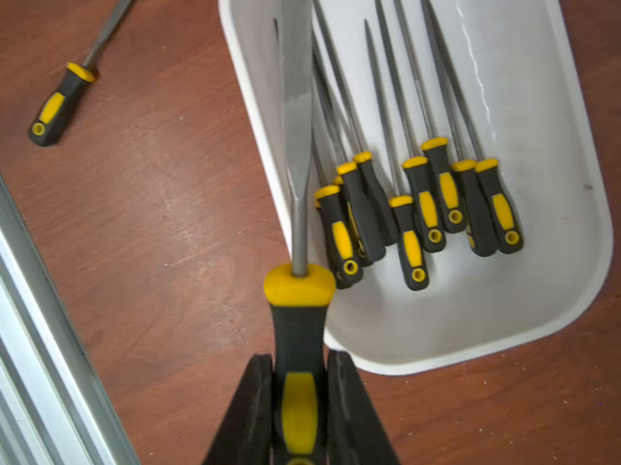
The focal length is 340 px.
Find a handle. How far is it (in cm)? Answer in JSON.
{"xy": [49, 125], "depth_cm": 23.7}
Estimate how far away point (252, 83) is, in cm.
18.2
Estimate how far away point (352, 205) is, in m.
0.23
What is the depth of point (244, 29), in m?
0.19
